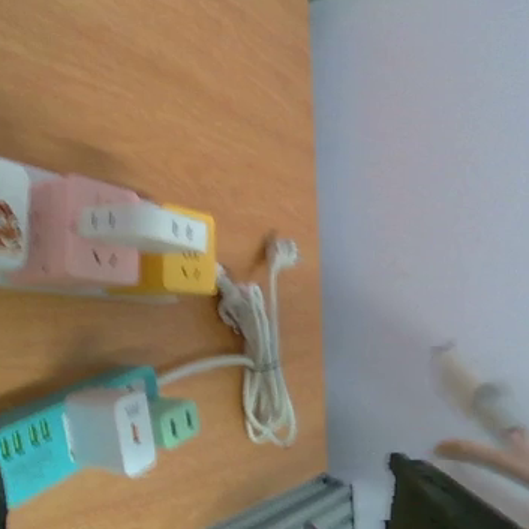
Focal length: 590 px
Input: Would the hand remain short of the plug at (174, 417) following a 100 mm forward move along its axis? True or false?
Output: true
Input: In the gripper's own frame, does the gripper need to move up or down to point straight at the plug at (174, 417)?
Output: Move the gripper down.
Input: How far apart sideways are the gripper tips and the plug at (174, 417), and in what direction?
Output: Best guess: 15 mm left.
